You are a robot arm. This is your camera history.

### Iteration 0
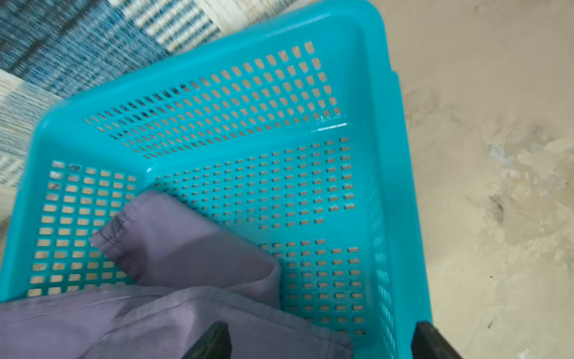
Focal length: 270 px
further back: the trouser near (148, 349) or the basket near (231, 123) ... The basket.
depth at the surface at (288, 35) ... 19.8 centimetres.
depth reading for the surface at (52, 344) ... 25.9 centimetres.

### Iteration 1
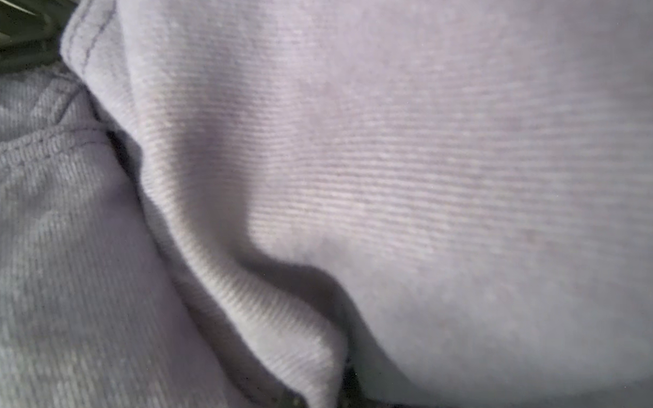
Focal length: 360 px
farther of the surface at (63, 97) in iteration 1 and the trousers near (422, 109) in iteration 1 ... The surface at (63, 97) in iteration 1.
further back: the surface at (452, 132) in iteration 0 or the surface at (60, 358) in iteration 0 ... The surface at (60, 358) in iteration 0.
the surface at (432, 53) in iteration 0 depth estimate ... 24.5 centimetres.
